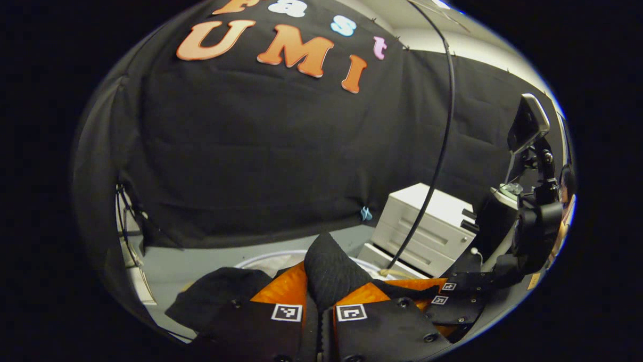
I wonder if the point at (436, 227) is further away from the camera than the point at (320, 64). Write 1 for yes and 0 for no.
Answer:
0
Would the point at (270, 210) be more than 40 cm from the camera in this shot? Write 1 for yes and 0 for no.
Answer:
1
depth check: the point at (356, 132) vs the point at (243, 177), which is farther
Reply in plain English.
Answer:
Farther: the point at (356, 132)
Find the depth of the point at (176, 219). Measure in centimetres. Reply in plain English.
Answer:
It's about 62.5 cm away.
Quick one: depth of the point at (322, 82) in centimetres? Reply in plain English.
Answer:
72.6 cm from the camera.
